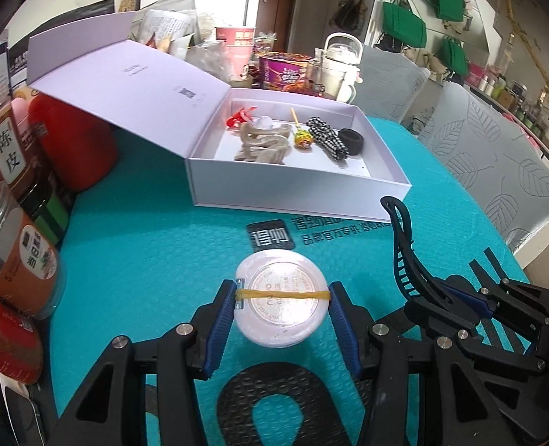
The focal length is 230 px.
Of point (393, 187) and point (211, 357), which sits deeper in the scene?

Point (393, 187)

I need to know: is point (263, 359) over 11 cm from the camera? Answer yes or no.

Yes

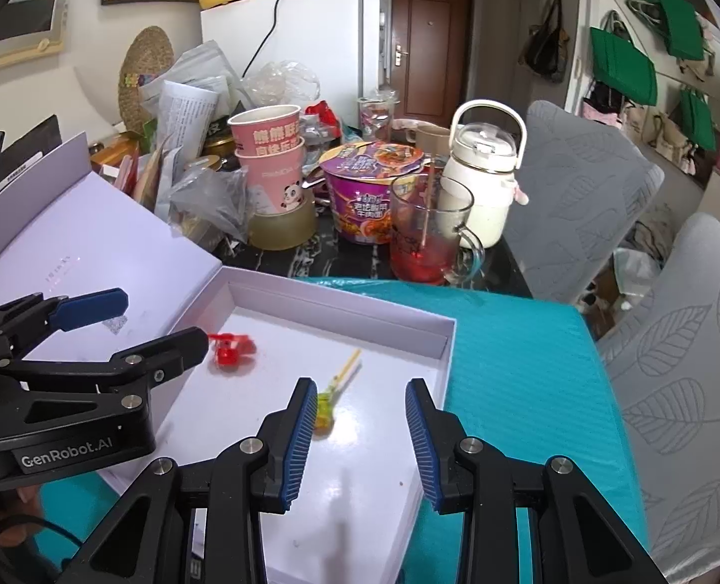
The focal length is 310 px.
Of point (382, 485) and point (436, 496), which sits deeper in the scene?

Point (382, 485)

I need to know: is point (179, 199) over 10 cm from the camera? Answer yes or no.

Yes

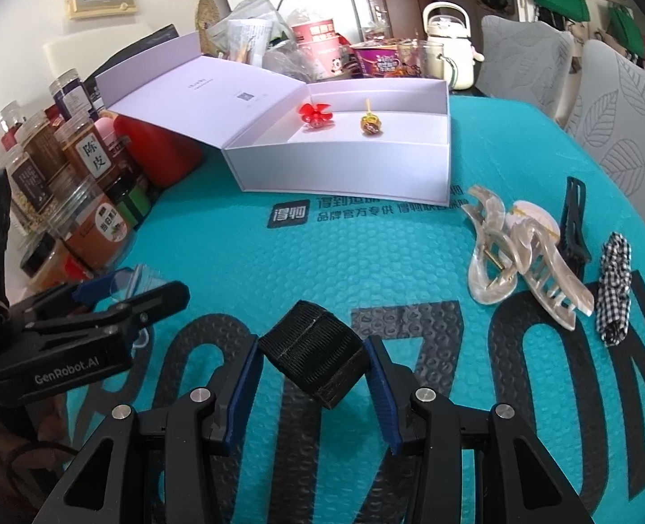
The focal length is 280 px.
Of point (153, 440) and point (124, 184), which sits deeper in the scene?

Point (124, 184)

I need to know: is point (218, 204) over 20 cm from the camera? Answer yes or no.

Yes

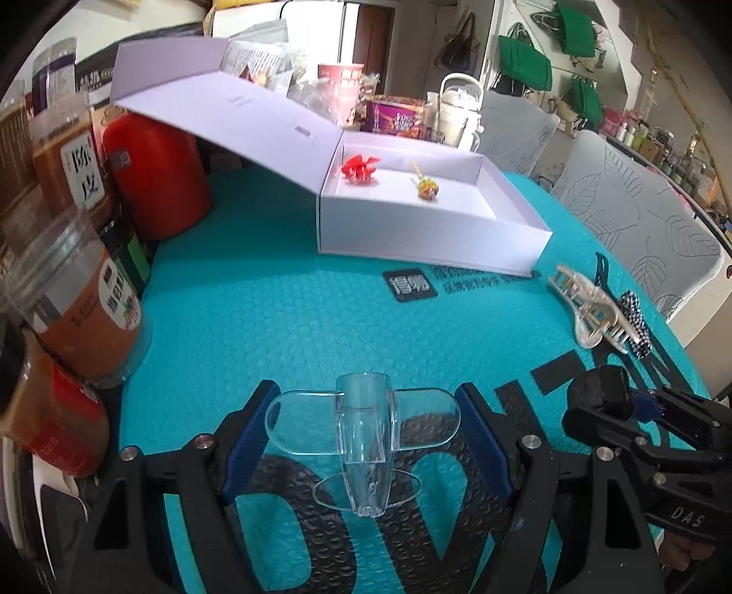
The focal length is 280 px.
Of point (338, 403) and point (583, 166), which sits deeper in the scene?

Point (583, 166)

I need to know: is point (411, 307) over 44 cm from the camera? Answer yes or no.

No

